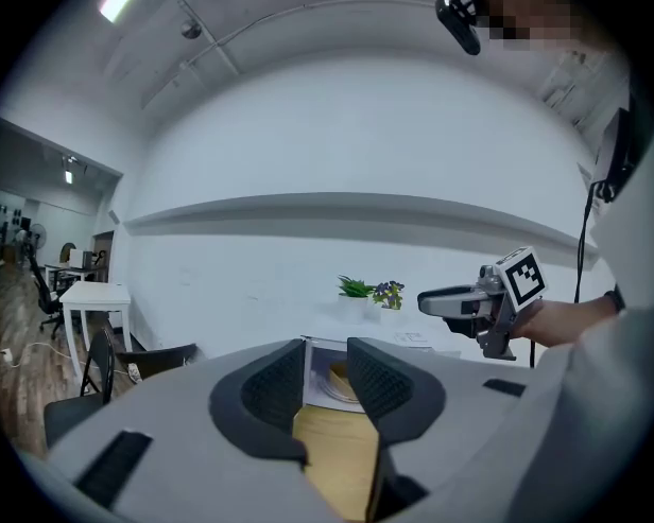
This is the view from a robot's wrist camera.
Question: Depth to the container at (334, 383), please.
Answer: 17.8 inches

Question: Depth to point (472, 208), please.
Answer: 20.9 inches

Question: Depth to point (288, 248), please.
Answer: 32.0 inches

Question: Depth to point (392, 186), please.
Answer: 22.6 inches

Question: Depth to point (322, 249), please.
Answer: 30.7 inches

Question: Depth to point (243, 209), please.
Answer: 34.7 inches

